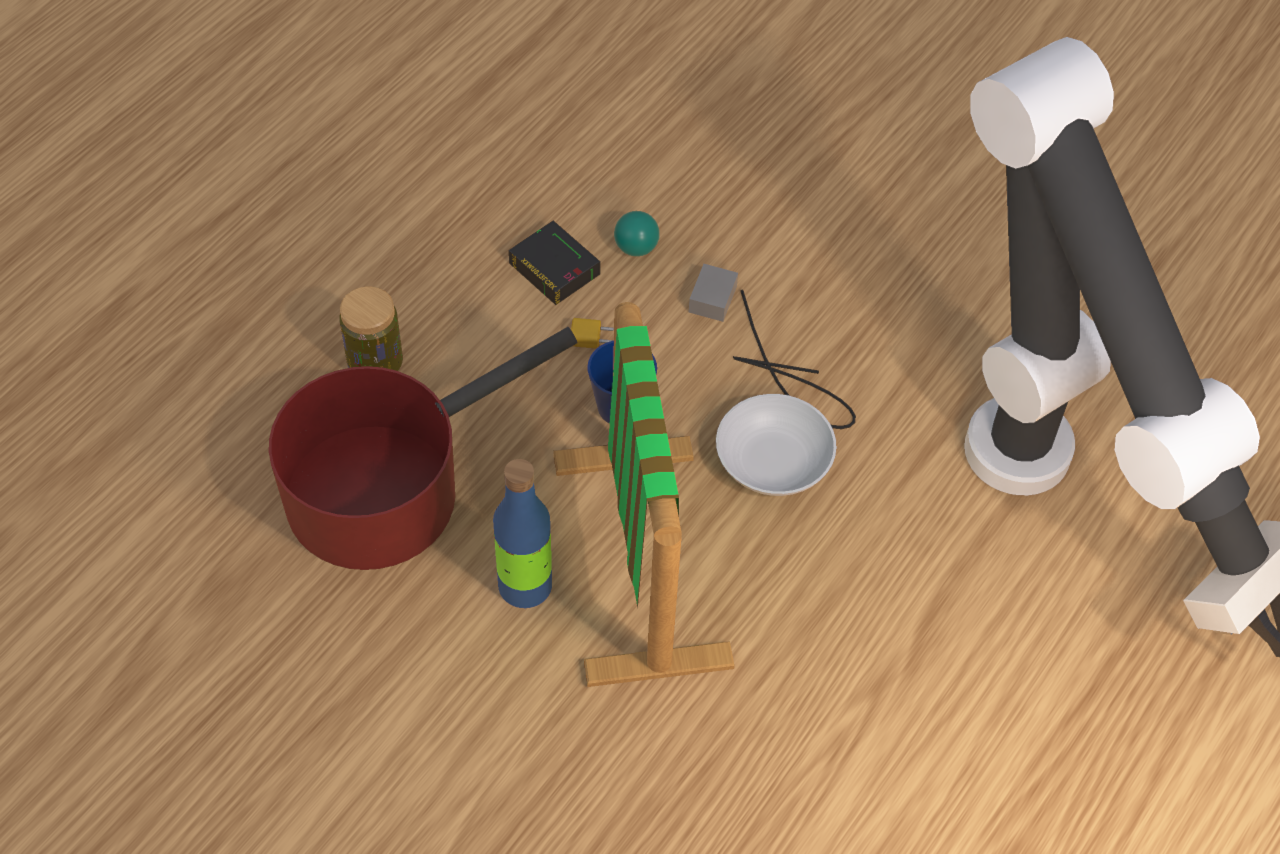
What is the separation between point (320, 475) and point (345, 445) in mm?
49

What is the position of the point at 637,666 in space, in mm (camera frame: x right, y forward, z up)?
(-3, 2077, -258)

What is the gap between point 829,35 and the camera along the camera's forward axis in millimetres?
2641

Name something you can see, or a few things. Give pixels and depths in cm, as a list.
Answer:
- bottle [522,540]: 201.1 cm
- jar [370,329]: 220.9 cm

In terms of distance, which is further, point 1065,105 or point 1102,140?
point 1102,140

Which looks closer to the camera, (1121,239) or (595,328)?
(1121,239)

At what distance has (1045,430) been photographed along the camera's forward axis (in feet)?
7.090

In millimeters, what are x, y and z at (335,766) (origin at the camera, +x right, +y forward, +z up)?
(-318, 2016, -355)

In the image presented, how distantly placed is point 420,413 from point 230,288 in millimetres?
341

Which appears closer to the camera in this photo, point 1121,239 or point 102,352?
point 1121,239

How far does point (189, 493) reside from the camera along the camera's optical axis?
2202 mm

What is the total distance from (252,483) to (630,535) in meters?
0.477

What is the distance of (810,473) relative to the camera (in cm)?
222.4

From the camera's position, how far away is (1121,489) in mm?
2233

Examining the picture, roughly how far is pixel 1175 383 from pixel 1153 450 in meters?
0.068

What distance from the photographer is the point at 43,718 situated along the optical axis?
2.040m

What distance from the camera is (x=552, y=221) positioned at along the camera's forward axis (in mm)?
2406

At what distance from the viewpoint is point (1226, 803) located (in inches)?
79.34
